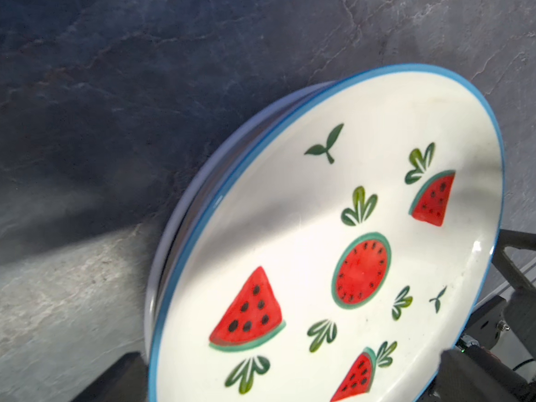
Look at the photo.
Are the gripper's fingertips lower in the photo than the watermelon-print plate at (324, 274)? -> yep
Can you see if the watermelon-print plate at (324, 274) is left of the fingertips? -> nope
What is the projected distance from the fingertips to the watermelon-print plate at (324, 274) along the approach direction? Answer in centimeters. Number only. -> 6.0
